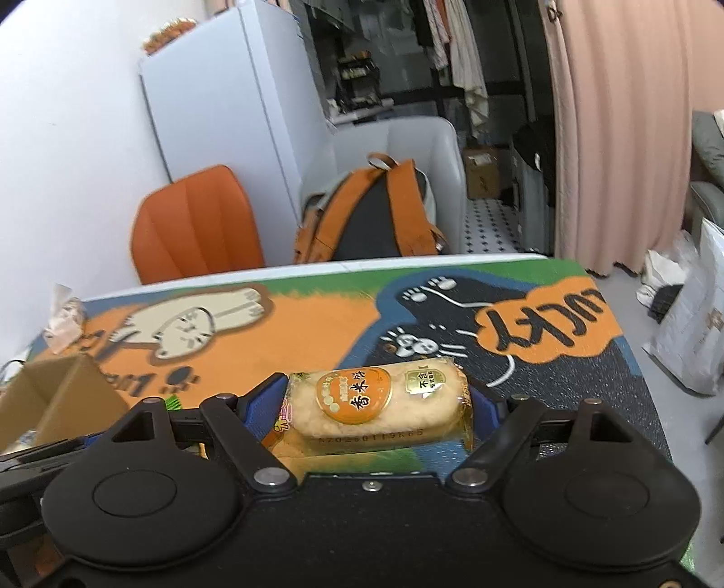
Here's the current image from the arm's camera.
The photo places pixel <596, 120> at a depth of 104.3 cm.
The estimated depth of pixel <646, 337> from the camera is 105.1 cm.
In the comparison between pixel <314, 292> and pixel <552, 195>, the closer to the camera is pixel <314, 292>.
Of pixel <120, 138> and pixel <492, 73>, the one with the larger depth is pixel <492, 73>.
